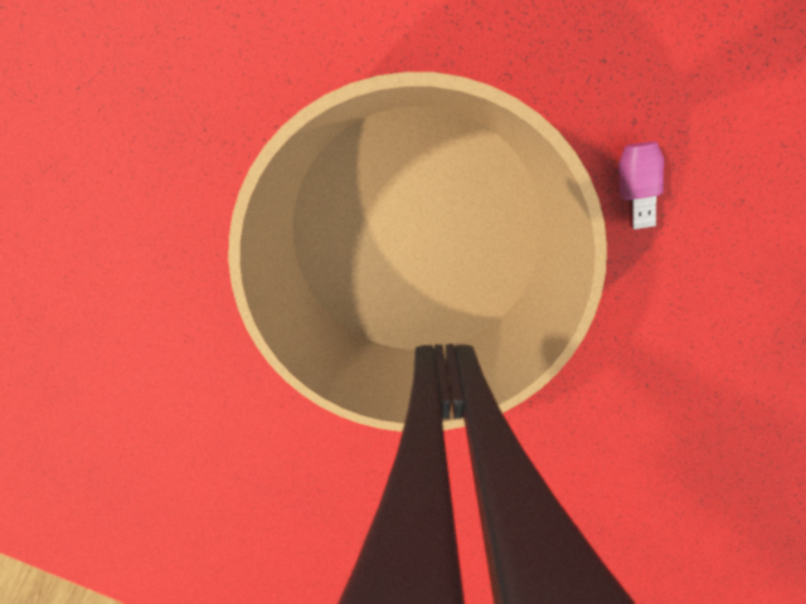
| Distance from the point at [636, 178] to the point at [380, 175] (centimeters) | 9 centimeters |
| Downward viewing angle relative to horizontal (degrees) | 67 degrees |
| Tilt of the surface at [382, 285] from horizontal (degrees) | 0 degrees |
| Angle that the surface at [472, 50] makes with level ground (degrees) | 0 degrees |
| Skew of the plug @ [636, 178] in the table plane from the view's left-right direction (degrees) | 80 degrees |
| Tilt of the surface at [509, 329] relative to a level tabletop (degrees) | 81 degrees |
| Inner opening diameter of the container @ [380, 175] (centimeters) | 11 centimeters |
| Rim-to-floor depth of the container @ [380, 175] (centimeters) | 5 centimeters |
